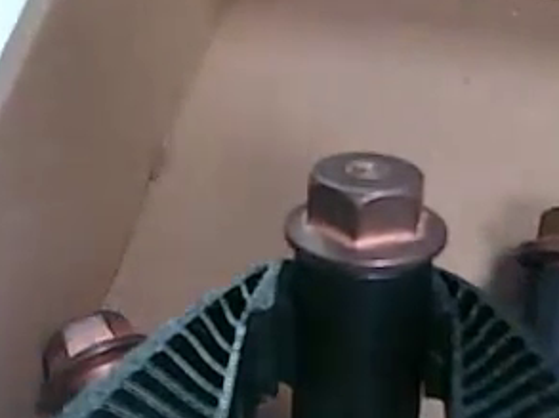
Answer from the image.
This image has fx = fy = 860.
What's the camera depth reading for the spot at [430, 115] (cm)? Answer in JSON.
Answer:
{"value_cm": 17.8}
What's the camera depth reading for the spot at [506, 283] (cm)? Answer in JSON.
Answer:
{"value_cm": 16.0}
What's the camera depth reading for the spot at [527, 151] (cm)? Answer in JSON.
Answer:
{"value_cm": 16.9}
What's the camera depth reading for the spot at [82, 312] (cm)? Answer in JSON.
Answer:
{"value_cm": 17.9}
What's the camera depth reading for the spot at [123, 140] (cm)? Answer in JSON.
Answer:
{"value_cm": 17.9}
What's the camera depth reading for the spot at [485, 289] (cm)? Answer in JSON.
Answer:
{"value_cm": 16.2}
Could you estimate how far the spot at [512, 121] is from the camera (cm)? Answer in JSON.
Answer:
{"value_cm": 17.2}
What is the true 3D distance from the spot at [123, 140] to the spot at [82, 312] (cm)? Answer in JSON.
Answer:
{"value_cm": 3.5}
